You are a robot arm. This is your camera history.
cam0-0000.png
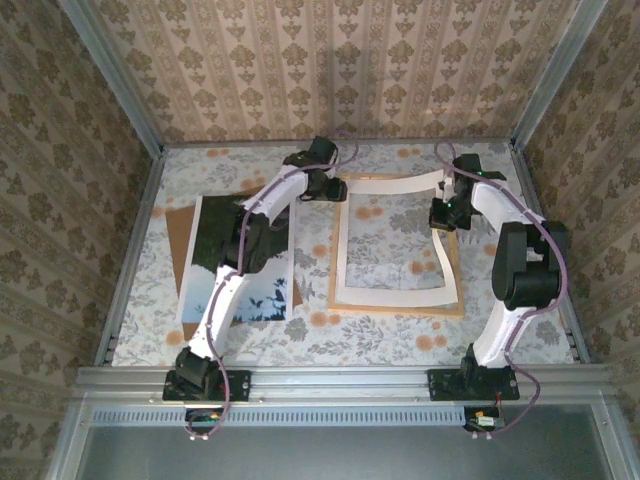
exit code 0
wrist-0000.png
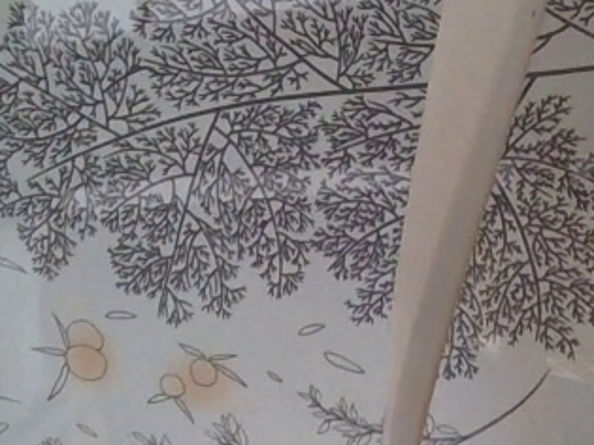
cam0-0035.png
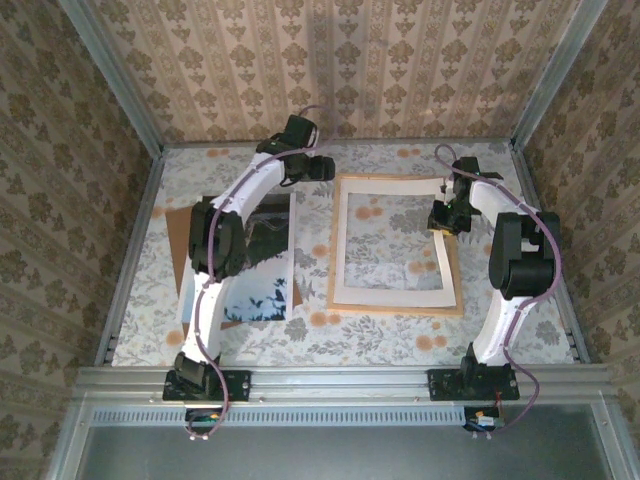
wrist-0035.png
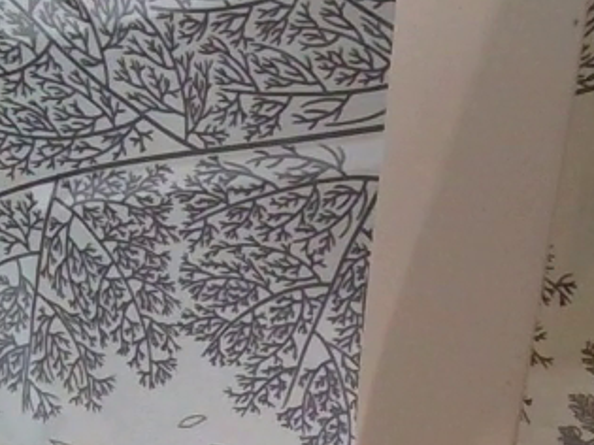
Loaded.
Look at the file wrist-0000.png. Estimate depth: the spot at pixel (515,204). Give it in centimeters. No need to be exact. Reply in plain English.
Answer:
It's about 13 cm away.
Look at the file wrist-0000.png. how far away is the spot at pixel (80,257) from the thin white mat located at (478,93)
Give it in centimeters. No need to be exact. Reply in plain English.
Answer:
Straight line: 9 cm.
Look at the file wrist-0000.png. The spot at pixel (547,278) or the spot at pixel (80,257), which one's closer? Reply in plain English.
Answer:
The spot at pixel (547,278).
